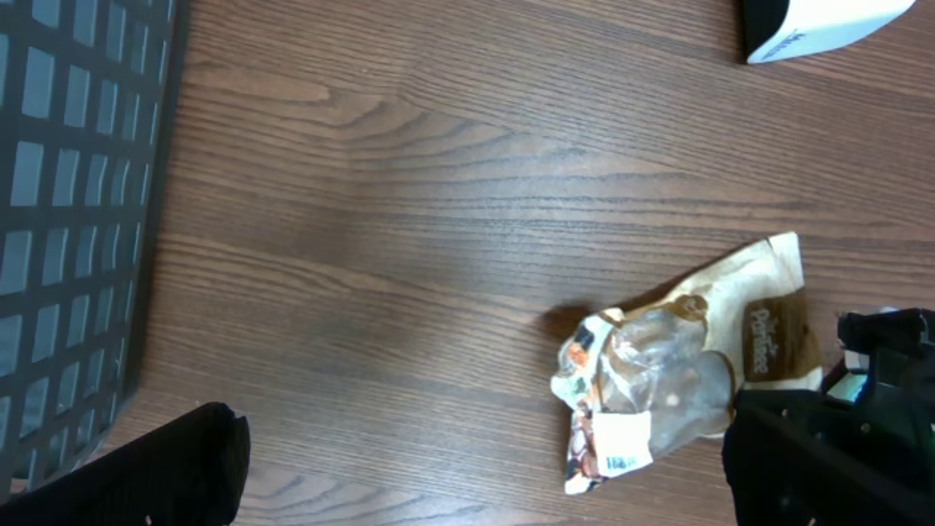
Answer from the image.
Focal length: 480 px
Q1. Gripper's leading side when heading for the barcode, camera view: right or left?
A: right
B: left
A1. A

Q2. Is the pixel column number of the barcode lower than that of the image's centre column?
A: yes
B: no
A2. B

